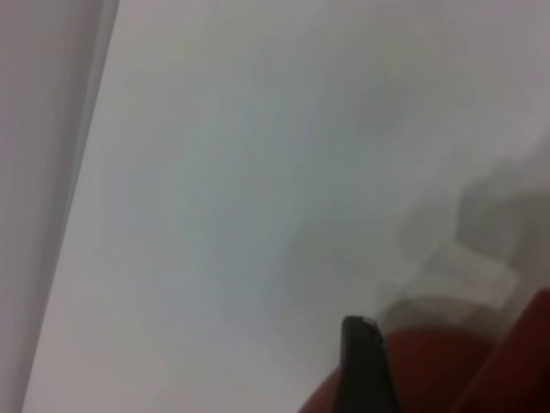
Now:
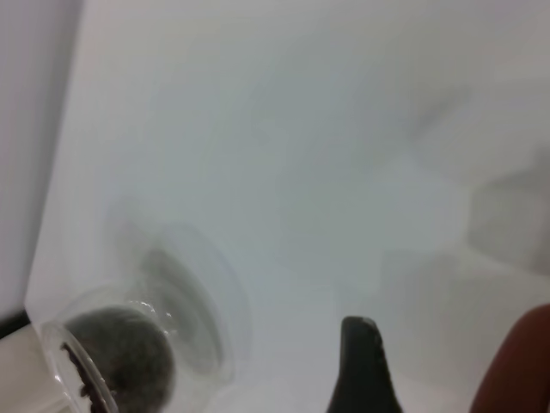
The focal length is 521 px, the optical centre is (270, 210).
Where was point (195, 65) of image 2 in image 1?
[110, 383]
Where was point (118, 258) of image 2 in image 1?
out of view
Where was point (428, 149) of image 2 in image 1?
out of view
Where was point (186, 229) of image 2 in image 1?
out of view
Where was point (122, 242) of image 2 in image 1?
out of view
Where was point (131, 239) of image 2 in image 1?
out of view
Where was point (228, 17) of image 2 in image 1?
[123, 366]
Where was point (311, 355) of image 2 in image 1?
out of view
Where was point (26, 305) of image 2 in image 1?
out of view
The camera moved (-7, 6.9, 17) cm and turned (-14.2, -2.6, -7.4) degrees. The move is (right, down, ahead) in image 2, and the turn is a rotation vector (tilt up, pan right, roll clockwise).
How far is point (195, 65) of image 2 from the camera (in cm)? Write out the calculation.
Same point in image 1: (110, 383)
Lens distortion: small
With the camera's turn undone = (110, 383) rotated by (14.2, 2.6, 7.4) degrees = (130, 228)
Shift in y = 228 − 65 = 163 px
Pixels from centre = 228 − 210 = 18 px
Depth = (focal length × move down − pixels from centre × move ahead) ÷ shift = (521 × 6.9 − 18 × 17) ÷ 163 = (3594.9 − 306) ÷ 163 = 3288.9 ÷ 163 = 20.2 cm
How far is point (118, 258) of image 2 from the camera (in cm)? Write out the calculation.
Same point in image 1: out of view, so can't triangulate
Estimated depth ≈ 33.9 cm
